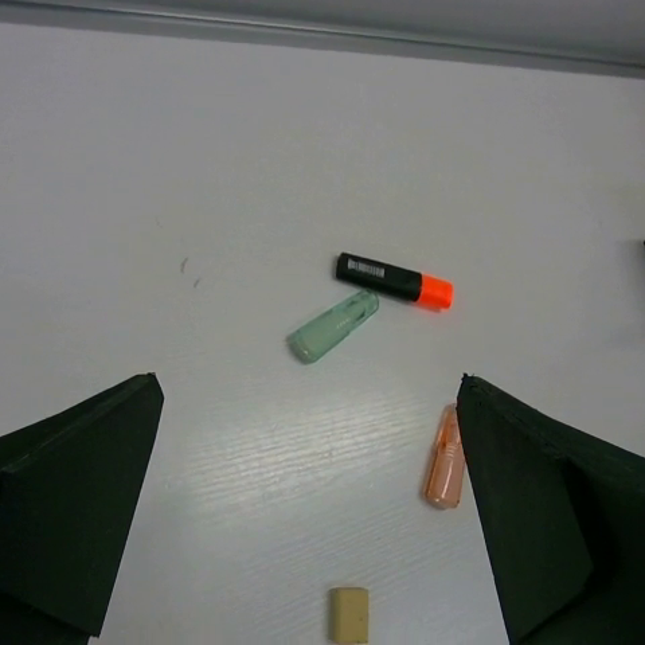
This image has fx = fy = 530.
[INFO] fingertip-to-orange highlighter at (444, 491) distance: 28.7 centimetres.
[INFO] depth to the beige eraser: 34.8 centimetres.
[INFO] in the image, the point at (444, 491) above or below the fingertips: Below.
